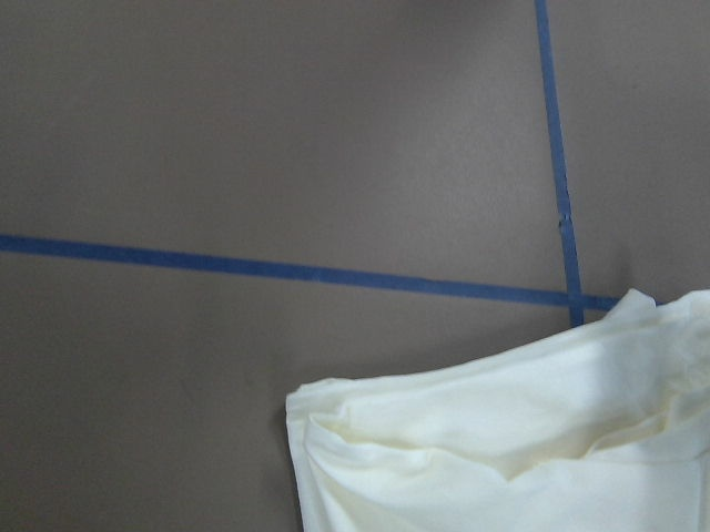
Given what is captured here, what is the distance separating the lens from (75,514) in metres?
0.245

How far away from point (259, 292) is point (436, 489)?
0.470 ft

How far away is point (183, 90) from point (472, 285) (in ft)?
0.732

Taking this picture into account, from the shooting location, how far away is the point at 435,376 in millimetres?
283

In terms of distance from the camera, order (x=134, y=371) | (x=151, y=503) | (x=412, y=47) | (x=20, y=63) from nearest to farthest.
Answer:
(x=151, y=503) → (x=134, y=371) → (x=20, y=63) → (x=412, y=47)

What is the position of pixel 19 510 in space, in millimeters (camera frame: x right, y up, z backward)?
(-159, -115, -243)

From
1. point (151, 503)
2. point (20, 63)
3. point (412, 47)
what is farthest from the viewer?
point (412, 47)

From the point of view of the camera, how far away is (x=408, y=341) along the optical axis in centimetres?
30.0

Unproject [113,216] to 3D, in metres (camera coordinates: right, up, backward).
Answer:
(-0.140, 0.030, -0.299)

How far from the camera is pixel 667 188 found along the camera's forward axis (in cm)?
37.2

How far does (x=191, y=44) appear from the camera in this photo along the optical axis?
0.347 m

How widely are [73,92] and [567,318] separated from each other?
1.112 ft

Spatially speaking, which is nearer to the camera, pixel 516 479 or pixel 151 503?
pixel 151 503

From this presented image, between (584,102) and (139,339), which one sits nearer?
(139,339)

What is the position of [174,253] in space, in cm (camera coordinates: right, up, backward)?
(-10.4, 0.9, -29.7)

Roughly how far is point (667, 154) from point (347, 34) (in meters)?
0.253

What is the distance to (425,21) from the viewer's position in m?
0.389

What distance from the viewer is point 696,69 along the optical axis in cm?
42.1

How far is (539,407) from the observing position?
28.9 cm

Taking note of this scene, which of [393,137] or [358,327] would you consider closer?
[358,327]

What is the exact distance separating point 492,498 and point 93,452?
205 millimetres

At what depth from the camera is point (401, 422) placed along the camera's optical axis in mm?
273

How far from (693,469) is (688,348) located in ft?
0.242
